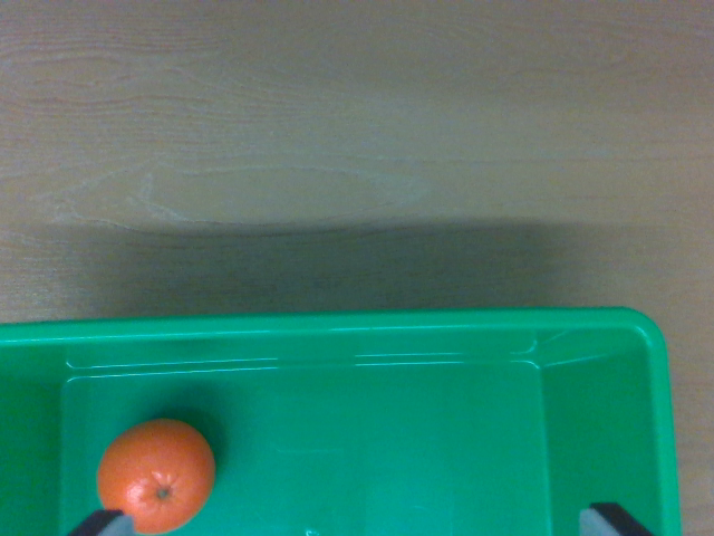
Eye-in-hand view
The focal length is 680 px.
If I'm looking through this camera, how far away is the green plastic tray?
About 499 mm from the camera.
